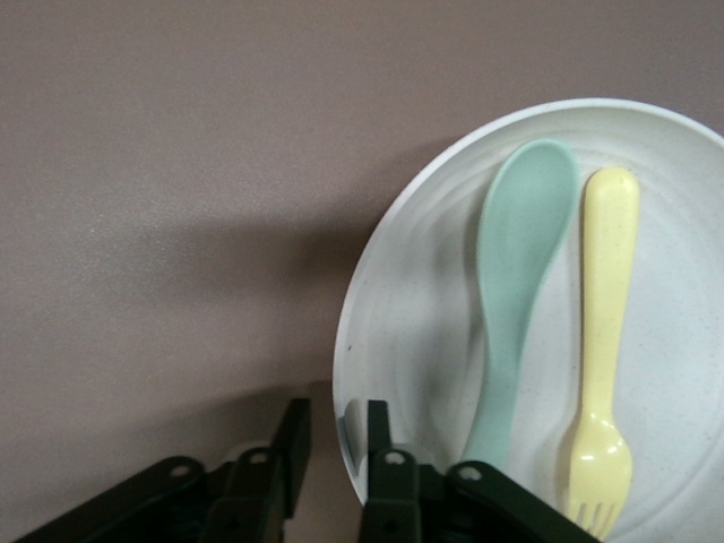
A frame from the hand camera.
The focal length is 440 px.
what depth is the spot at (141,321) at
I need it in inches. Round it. Roughly 7 inches
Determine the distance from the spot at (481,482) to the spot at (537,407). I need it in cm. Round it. Roughly 9 centimeters
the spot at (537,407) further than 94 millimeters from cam Yes
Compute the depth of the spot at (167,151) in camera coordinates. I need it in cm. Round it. Roughly 16 centimeters
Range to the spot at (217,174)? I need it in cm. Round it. Roughly 17 centimeters
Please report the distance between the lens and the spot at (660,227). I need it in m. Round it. Roughly 0.19 meters
